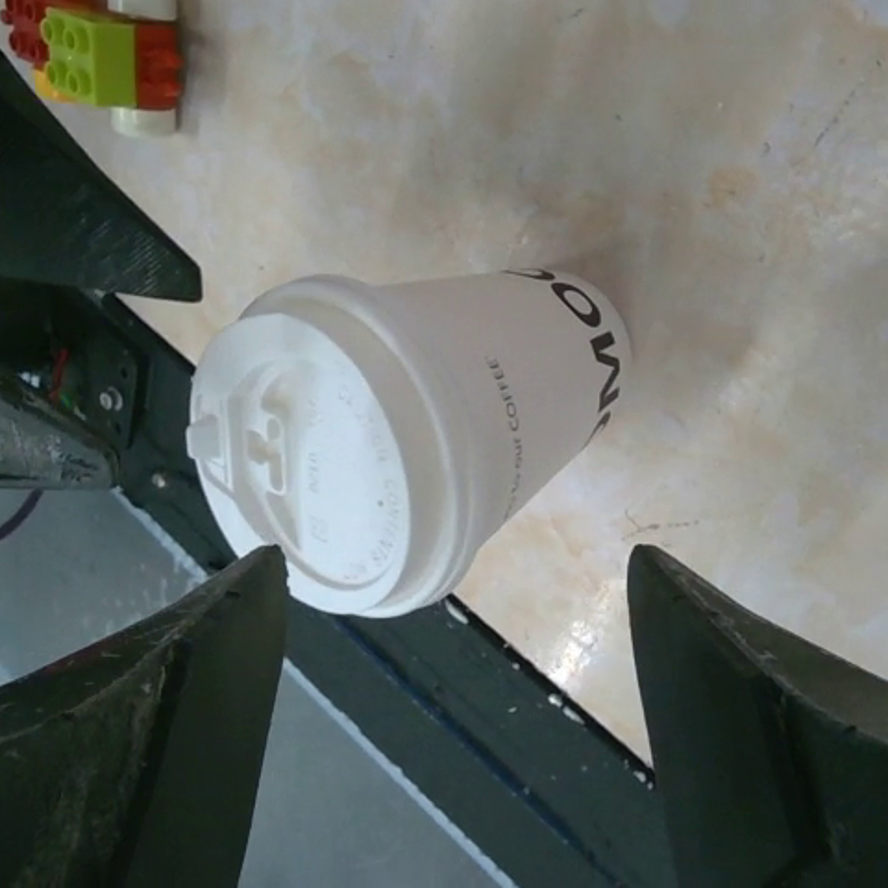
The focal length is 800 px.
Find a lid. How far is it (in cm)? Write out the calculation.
Pixel: (291, 443)
Endpoints: (237, 322), (365, 610)
Apparent size = sqrt((365 - 237)**2 + (610 - 322)**2) = 315 px
Actual size ~ 7.6 cm
Depth = focal length * actual size / apparent size = 800 * 7.6 / 315 = 19.3 cm
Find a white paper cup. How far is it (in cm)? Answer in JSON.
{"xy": [400, 402], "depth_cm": 17.2}
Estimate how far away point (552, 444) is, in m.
0.216
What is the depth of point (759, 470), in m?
0.259
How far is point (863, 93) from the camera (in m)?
0.208
